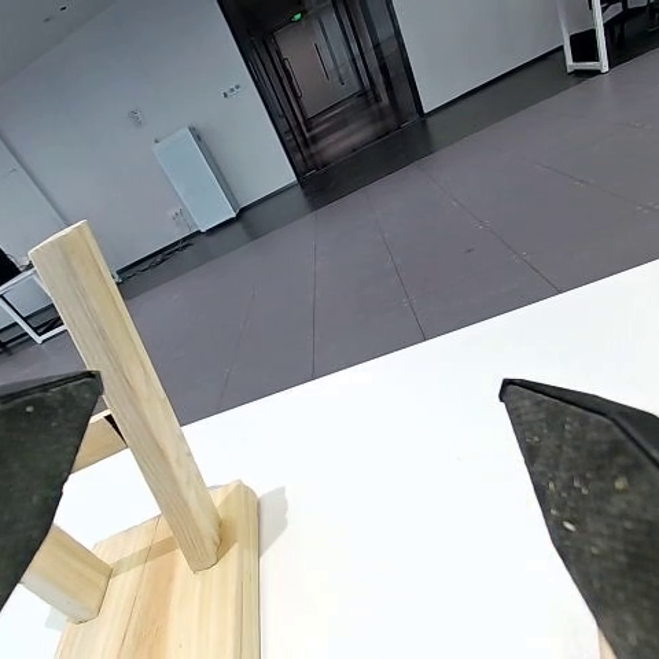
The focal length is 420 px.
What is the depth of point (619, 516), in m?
0.062
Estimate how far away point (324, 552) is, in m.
0.269
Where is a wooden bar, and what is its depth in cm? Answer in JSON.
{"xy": [69, 261], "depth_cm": 20.4}
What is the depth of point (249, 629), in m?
0.241
